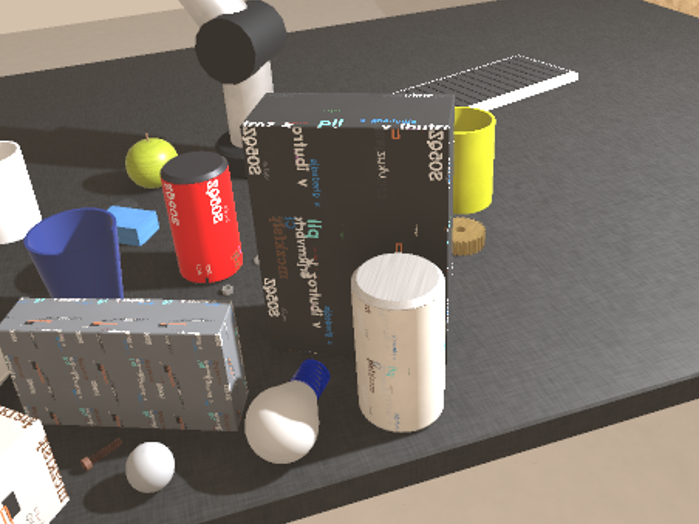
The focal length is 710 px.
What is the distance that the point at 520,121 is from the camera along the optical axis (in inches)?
39.73

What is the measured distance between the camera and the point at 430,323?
1.620ft

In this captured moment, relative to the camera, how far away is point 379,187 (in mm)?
520

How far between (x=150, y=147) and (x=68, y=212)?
225mm

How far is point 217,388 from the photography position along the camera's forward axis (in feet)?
1.74

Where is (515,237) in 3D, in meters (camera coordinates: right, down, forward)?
(0.176, -0.027, 0.760)

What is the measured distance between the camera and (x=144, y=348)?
0.52 meters

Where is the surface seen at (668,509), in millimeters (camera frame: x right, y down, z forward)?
(575, 442, 1357)

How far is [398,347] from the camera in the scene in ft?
1.63

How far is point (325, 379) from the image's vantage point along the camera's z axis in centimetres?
55.5

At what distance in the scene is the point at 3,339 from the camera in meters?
0.52

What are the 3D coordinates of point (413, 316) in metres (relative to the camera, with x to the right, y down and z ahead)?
(0.043, 0.035, 0.482)

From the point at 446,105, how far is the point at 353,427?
0.827 ft

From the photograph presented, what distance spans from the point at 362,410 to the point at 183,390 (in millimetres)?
137

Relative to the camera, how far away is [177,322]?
0.52 m
